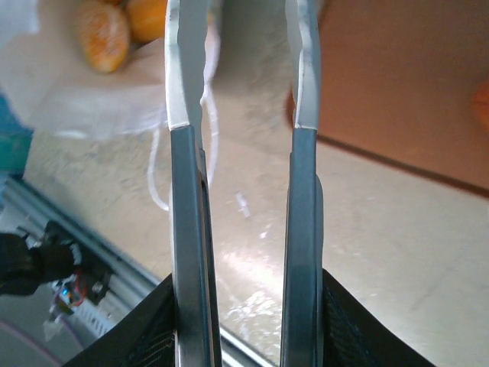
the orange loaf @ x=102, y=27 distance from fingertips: 37.7 cm.
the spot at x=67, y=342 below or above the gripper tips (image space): Below.
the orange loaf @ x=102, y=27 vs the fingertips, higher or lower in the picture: Higher.
